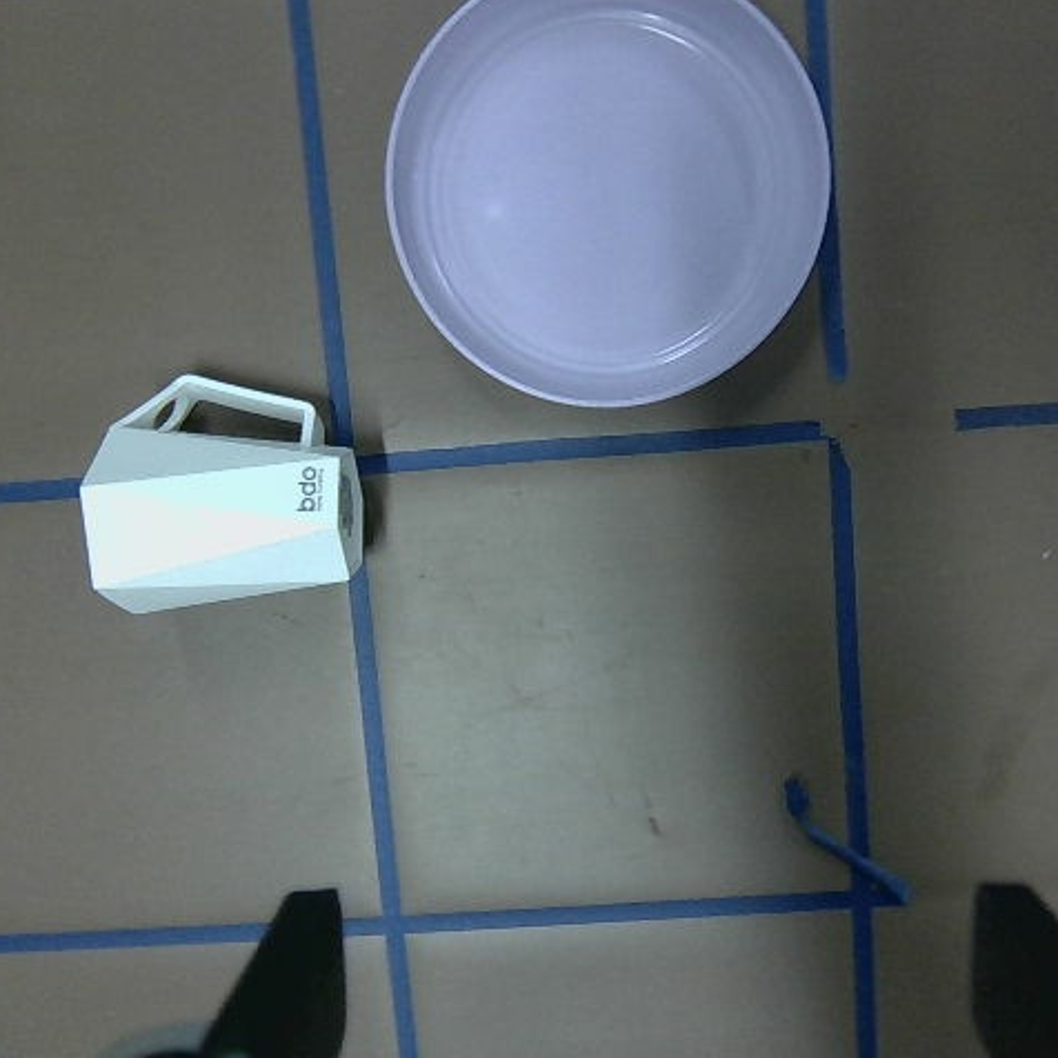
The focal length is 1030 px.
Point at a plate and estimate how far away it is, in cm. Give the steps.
Position in the image: (610, 156)
Endpoints: (387, 198), (827, 198)
Apparent size = 827 - 387 = 440 px
True size ≈ 19.8 cm
Depth = focal length * true size / apparent size = 1030 * 19.8 / 440 = 46.4 cm
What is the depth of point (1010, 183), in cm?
47.9
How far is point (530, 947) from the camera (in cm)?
53.3
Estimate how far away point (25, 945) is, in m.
0.542
